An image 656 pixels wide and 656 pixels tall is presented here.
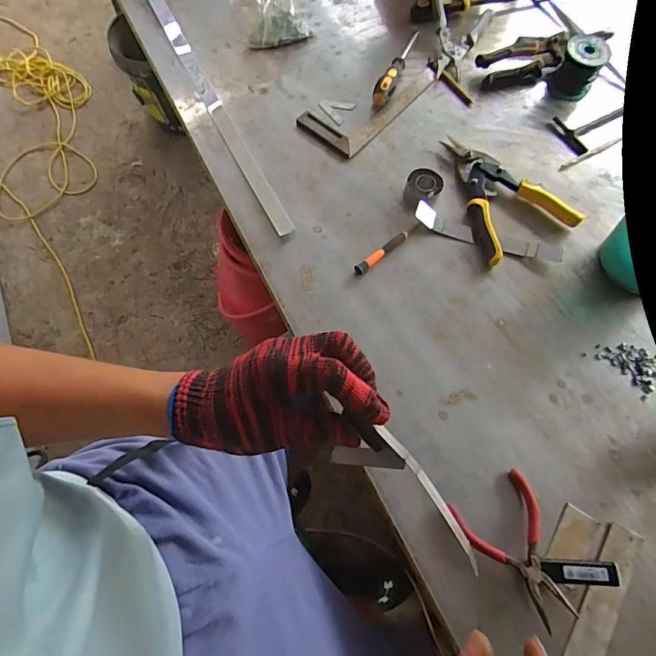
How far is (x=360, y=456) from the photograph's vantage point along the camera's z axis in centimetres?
32.6

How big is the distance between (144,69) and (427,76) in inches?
39.16

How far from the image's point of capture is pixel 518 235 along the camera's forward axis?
64.2 centimetres

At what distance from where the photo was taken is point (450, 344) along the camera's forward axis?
582mm

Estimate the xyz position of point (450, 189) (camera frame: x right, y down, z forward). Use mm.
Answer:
(190, -215, 673)

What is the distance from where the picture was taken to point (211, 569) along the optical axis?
0.412 metres

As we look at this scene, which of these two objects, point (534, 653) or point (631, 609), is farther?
point (631, 609)

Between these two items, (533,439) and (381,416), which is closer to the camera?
(381,416)

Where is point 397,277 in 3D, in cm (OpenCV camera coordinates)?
(9.8, -7.1, 61.1)

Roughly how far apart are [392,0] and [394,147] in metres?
0.370

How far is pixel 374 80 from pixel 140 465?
691 mm

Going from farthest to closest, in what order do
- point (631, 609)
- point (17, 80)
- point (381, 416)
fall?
point (17, 80) > point (631, 609) > point (381, 416)

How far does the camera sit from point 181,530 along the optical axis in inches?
16.32

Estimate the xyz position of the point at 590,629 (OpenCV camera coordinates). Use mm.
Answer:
(280, 323, 464)

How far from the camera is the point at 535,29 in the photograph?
2.781 ft

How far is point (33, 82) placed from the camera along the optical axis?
170.5cm

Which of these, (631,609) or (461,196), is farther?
(461,196)

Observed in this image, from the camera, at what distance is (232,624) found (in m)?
0.400

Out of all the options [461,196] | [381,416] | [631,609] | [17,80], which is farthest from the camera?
[17,80]

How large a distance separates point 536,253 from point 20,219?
1.659 metres

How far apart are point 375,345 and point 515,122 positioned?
0.469m

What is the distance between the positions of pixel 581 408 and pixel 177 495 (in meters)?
0.492

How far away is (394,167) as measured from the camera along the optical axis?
67.5 centimetres
